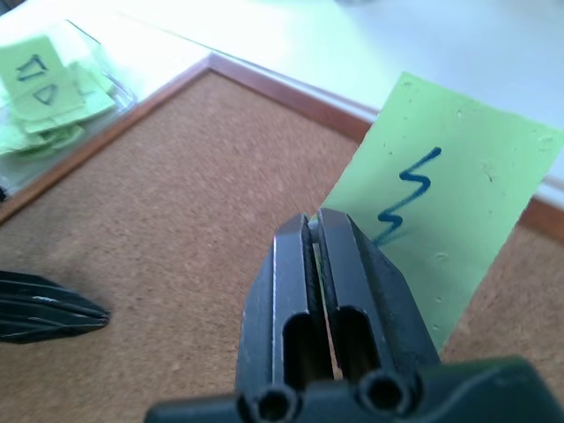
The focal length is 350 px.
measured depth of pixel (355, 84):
27.8 cm.
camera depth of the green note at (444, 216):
10.5 cm.
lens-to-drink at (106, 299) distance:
Drink not found.
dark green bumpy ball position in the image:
No dark green bumpy ball in view.
